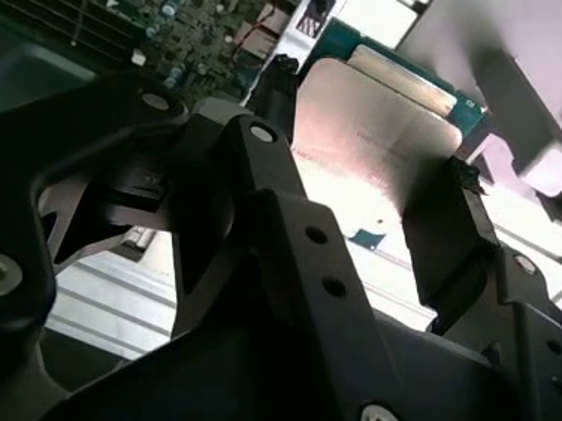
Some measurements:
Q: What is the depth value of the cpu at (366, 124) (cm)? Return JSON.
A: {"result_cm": 14.0}
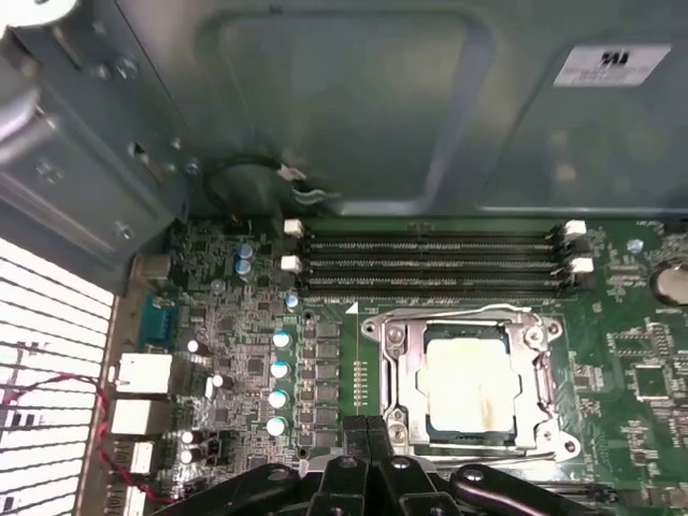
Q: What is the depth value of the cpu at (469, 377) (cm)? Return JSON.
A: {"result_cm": 20.3}
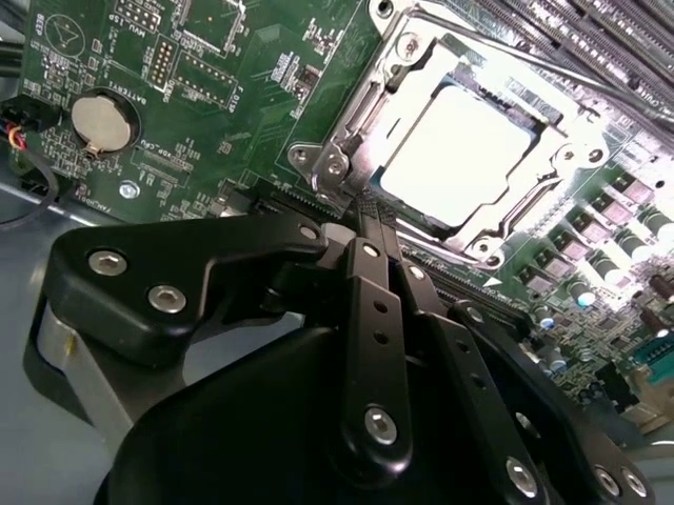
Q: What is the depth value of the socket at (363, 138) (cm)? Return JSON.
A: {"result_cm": 14.5}
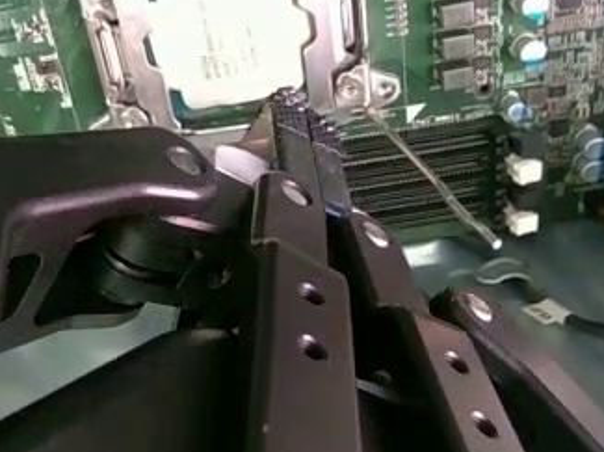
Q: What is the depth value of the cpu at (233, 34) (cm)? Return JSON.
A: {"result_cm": 21.5}
